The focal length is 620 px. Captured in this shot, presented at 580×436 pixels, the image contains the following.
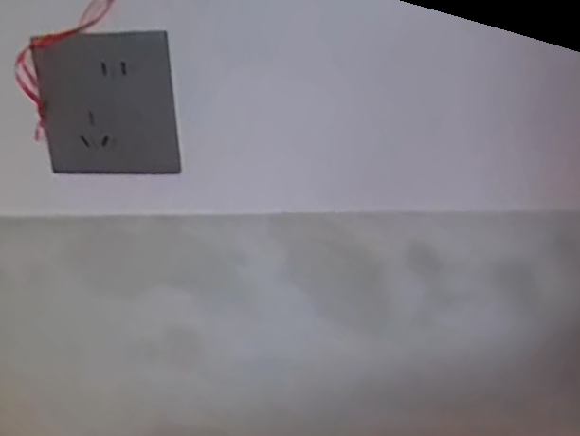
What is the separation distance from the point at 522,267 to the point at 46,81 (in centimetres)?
32.8

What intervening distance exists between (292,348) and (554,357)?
17.5 centimetres

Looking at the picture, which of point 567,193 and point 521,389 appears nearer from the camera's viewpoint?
point 567,193

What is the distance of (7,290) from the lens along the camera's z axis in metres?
0.455

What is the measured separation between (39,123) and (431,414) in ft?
1.083

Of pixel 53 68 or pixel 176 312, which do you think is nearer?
pixel 53 68

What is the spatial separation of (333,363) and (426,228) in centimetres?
11.9

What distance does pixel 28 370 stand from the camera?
48.1cm

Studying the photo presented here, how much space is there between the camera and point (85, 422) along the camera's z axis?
0.489 meters

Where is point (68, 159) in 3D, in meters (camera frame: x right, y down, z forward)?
(-0.147, -0.039, 0.413)

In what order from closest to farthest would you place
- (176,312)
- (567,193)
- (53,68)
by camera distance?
(567,193) < (53,68) < (176,312)

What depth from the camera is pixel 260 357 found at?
442 mm

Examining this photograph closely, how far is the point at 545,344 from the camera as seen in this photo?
0.408m

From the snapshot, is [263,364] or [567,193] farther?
[263,364]

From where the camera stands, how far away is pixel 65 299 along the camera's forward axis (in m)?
0.446

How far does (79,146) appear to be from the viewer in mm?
409

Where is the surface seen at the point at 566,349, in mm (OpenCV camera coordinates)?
(183, 87, 411)

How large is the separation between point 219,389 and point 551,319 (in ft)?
0.774

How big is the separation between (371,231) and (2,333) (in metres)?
0.291

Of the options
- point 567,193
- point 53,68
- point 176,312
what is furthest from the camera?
point 176,312

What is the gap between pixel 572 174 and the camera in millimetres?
325

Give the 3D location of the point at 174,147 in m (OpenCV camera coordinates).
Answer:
(-0.075, -0.046, 0.407)

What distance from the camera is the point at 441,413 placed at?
43.0cm
